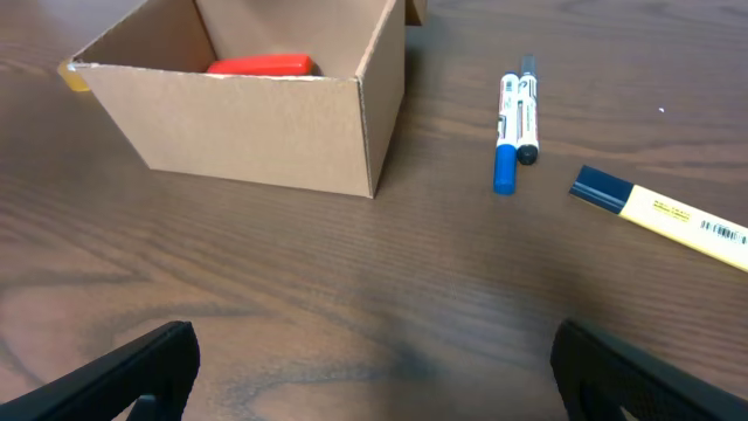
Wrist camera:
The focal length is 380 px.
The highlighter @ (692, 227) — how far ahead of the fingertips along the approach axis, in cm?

I'd say 13.3 centimeters.

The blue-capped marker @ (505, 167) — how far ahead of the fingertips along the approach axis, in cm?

I'd say 18.6 centimeters.

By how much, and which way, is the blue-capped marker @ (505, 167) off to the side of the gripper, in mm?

It comes to 95 millimeters right.

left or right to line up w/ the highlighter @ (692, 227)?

Going by the photo, right.

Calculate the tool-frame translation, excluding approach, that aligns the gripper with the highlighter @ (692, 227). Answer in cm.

Move 19.5 centimeters right and 3.4 centimeters down.

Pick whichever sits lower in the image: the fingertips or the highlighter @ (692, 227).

In the image, the fingertips appear lower than the highlighter @ (692, 227).

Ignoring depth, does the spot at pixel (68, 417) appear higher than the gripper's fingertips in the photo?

No.

